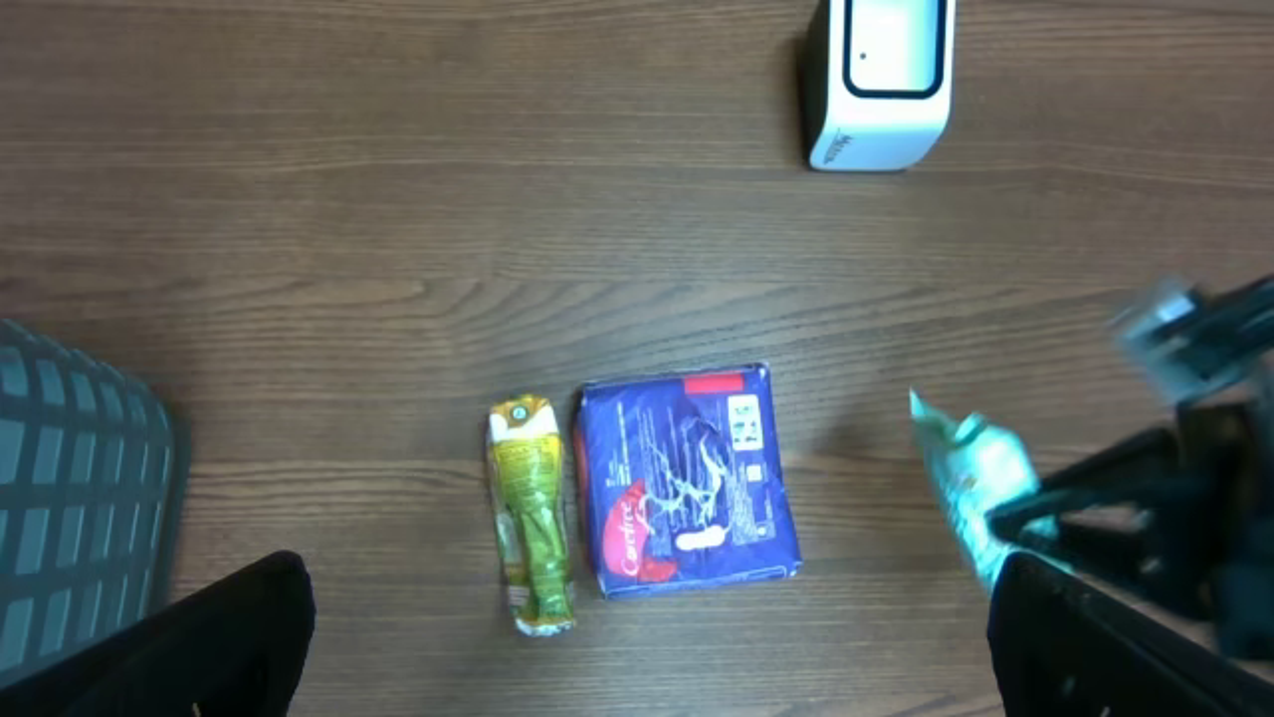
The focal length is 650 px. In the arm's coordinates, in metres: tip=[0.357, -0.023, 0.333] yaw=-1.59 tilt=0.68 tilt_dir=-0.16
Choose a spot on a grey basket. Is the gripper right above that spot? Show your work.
Grey basket: at (94, 447)
Spot straight below the gripper: (577, 521)
Offset right in the image: about -0.239 m
Offset up in the image: about 0.034 m
Image right, in the arm's axes = (cos(yaw), sin(yaw)) = (cos(-1.59), sin(-1.59)) = (-0.019, -1.000)
Image up, in the arm's axes = (-sin(yaw), cos(yaw)) = (1.000, -0.019)
Move = offset right * image right + offset up * image up = -0.239 * (-0.019, -1.000) + 0.034 * (1.000, -0.019) = (0.039, 0.238) m
Target = tip + move = (0.357, -0.023) + (0.039, 0.238) = (0.396, 0.215) m
Distance to move = sqrt(0.039^2 + 0.238^2) = 0.241 m
Lined up (within 0.02 m)? 0.241 >= 0.02, so no
